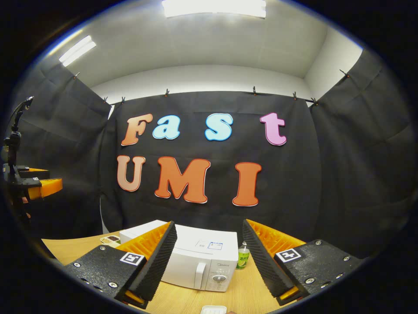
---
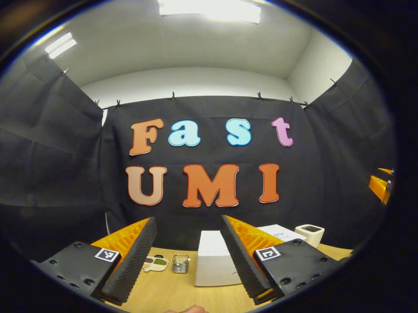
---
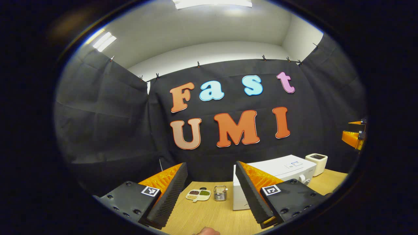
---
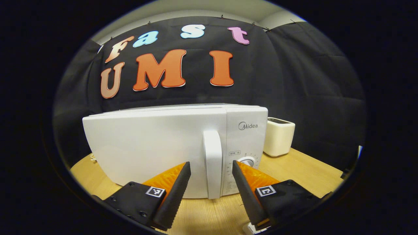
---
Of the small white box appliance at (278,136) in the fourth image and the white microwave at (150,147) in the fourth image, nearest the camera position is the white microwave.
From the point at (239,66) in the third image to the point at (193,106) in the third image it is 71.5 centimetres.
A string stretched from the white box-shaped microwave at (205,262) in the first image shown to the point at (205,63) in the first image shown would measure 257.4 centimetres.
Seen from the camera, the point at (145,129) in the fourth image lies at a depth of 12.8 centimetres.
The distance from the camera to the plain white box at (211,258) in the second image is 34.2 centimetres.
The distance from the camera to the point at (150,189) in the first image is 83.1 centimetres.
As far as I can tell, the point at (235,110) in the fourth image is 13.9 centimetres from the camera.
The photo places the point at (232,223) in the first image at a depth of 72.2 centimetres.
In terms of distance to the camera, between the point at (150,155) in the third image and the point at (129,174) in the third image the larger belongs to the point at (150,155) in the third image.
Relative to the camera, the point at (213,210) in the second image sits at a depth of 82.7 centimetres.
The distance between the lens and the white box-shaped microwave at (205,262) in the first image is 29.1 centimetres.
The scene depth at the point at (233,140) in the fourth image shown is 14.7 centimetres.
